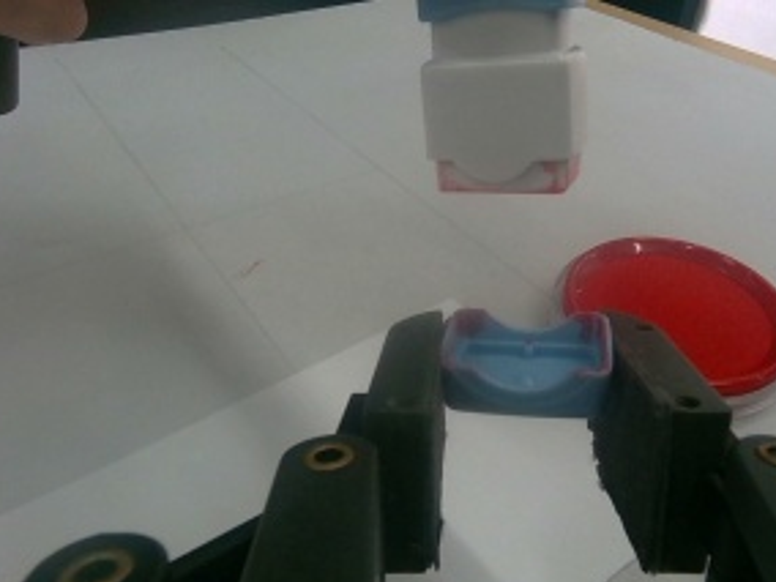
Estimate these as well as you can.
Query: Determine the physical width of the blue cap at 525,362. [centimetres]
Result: 1.2 cm
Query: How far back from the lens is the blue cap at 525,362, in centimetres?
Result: 8.1 cm
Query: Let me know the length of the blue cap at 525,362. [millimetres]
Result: 24 mm
